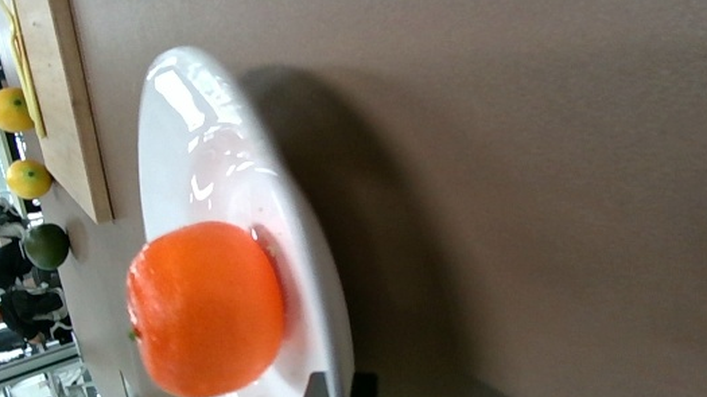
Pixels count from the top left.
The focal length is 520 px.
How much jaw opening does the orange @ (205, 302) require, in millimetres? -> 57 mm
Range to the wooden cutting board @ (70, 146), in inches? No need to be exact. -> 22 in
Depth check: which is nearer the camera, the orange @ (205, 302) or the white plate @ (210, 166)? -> the orange
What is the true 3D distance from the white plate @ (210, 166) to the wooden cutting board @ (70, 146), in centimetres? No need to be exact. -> 41 cm
